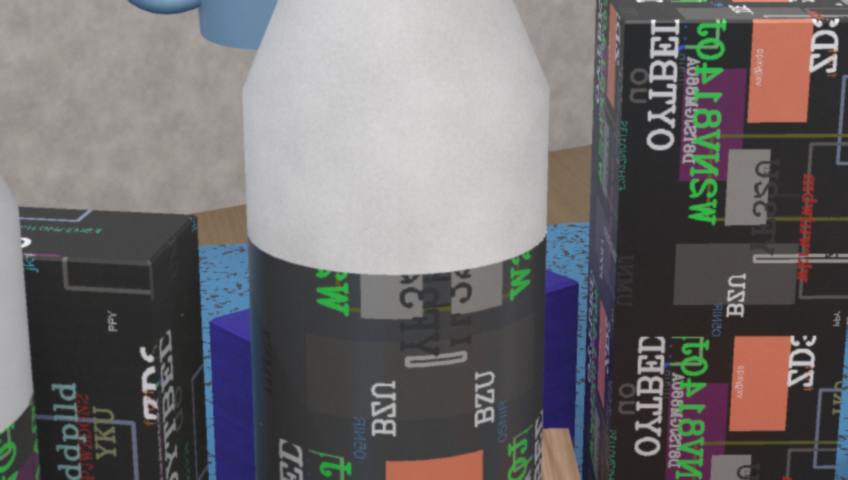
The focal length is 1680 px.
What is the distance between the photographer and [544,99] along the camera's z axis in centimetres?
40.5

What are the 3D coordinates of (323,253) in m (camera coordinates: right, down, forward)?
(-0.024, 0.003, 0.394)

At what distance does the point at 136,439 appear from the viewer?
394 millimetres

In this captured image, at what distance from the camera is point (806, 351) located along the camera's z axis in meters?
0.493

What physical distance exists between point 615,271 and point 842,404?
24.7 centimetres

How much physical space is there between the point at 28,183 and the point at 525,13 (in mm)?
1319

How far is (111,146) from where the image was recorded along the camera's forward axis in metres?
3.658

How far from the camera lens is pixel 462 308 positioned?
39.8 centimetres

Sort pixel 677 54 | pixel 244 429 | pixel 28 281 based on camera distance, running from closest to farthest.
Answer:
pixel 28 281
pixel 677 54
pixel 244 429

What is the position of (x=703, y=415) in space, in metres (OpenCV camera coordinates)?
(0.083, 0.052, 0.499)

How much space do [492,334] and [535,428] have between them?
0.123ft

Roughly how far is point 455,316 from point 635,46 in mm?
111

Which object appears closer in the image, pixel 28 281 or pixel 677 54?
pixel 28 281

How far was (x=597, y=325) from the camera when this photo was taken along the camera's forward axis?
1.745ft

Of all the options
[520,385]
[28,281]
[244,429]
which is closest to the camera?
[28,281]

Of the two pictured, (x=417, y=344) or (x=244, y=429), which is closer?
(x=417, y=344)

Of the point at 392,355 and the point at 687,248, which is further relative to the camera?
the point at 687,248

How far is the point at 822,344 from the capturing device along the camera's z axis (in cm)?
49.3

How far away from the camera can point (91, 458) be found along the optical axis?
398mm

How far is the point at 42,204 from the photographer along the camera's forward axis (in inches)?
141.99

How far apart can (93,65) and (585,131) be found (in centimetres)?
137.4

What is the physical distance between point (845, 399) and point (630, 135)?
0.273 meters

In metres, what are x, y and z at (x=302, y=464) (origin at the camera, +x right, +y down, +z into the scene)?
(-0.030, 0.055, 0.415)
